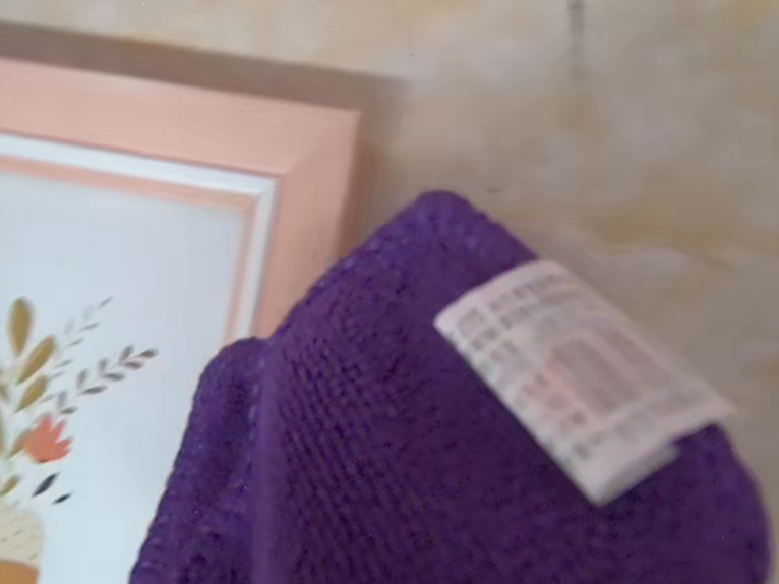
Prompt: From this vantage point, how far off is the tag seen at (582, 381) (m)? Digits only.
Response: 0.071

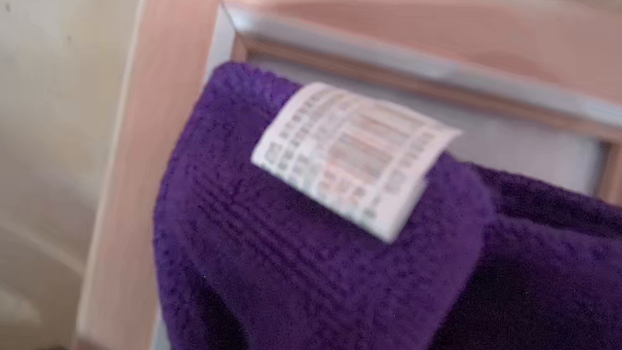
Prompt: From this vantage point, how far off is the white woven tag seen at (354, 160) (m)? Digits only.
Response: 0.065

